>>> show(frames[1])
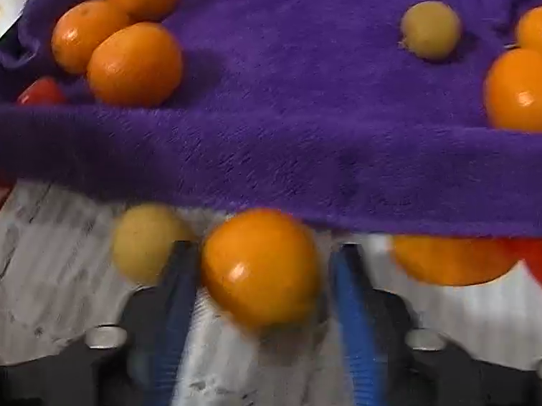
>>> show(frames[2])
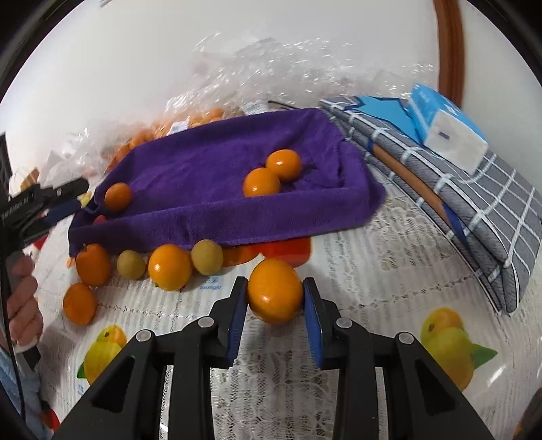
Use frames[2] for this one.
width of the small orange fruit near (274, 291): 3.0 centimeters
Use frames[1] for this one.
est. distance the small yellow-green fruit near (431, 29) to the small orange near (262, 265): 12.0 centimeters
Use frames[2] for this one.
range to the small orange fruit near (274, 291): 10.1 centimeters
